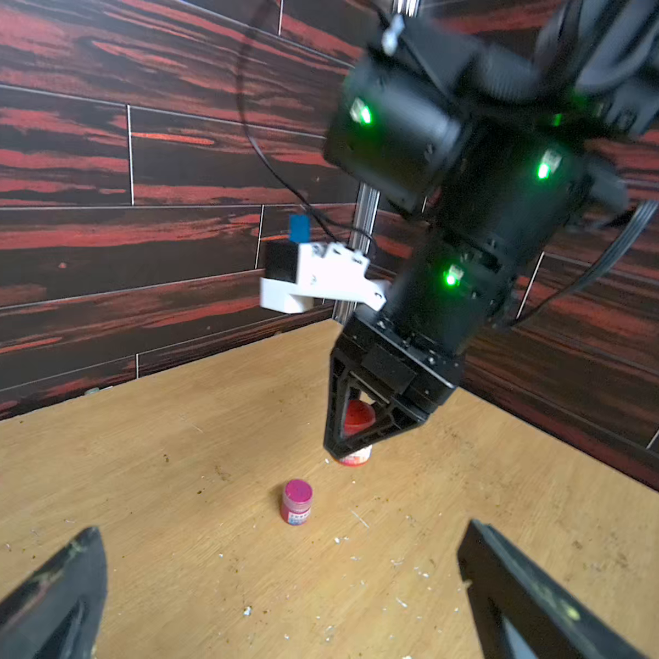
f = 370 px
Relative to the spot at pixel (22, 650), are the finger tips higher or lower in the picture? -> Higher
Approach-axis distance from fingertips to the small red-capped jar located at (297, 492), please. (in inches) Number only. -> 8.8
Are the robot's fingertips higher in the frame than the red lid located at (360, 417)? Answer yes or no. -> No
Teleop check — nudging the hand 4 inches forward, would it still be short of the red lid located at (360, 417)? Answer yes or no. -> Yes
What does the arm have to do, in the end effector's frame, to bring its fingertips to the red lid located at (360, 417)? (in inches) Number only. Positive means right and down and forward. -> 2.1, 2.7, 5.2
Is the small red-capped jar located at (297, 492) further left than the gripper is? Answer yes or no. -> No
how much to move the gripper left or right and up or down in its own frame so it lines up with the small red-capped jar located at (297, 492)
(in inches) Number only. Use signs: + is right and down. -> 0.8, 9.4
